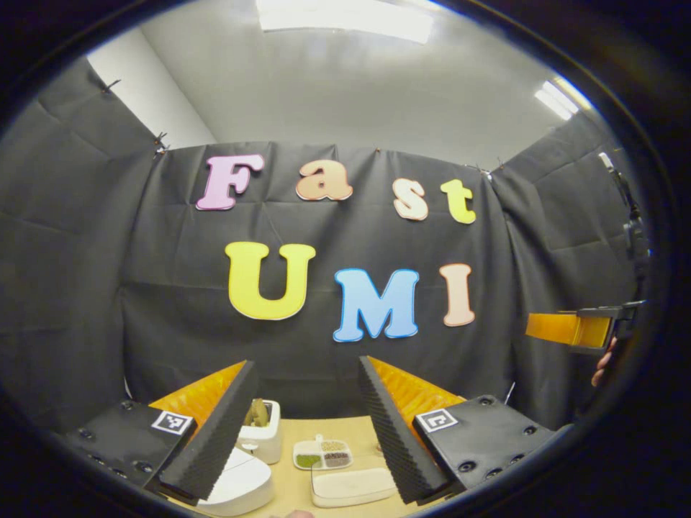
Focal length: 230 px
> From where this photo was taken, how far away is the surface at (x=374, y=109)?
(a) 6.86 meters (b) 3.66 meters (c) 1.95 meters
(c)
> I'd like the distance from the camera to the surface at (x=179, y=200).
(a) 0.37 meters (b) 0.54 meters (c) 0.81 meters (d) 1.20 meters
(c)
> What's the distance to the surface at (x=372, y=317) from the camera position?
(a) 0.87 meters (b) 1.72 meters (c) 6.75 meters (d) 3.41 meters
(a)
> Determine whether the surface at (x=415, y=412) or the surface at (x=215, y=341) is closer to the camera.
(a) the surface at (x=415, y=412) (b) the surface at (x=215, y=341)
(a)
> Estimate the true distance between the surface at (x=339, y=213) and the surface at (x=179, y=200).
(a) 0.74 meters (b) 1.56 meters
(a)
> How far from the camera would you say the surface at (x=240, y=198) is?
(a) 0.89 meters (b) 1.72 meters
(a)
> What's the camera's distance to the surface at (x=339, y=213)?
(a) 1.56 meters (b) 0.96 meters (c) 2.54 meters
(b)
